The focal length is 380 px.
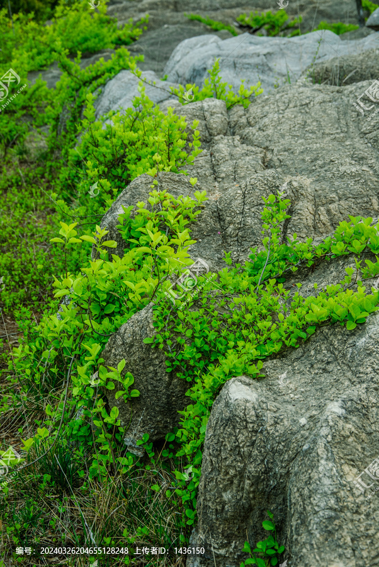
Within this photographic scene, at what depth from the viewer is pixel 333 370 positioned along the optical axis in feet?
7.68

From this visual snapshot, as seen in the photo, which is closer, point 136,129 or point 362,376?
point 362,376

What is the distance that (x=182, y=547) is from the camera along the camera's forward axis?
8.04ft

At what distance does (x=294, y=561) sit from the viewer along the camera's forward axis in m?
1.80

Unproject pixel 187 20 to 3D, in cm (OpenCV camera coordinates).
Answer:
(-7, -815, 1182)

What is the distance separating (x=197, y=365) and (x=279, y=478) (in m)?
0.91

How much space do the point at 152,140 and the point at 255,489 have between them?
3472 mm

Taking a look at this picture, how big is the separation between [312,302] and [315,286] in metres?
0.20

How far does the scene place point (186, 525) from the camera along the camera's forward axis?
2.54 meters

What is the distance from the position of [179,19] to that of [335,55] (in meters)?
7.22

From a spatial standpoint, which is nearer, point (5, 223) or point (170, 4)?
point (5, 223)

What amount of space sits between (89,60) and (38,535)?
10.3 m

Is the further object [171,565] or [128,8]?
[128,8]

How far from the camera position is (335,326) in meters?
2.51

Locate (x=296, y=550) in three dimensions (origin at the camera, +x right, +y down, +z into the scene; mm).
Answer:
(506, 1267, 1806)

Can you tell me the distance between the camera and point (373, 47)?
6980 mm

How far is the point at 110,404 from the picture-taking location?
2.92 meters

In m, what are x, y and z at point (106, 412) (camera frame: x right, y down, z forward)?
(-0.62, 0.96, 2.84)

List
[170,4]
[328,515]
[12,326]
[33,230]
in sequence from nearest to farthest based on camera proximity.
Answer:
[328,515], [12,326], [33,230], [170,4]

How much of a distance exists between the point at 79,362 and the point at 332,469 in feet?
7.12

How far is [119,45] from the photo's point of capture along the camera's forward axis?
34.5ft

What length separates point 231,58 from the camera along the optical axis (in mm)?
7035

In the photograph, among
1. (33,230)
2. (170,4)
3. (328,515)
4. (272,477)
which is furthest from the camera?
(170,4)
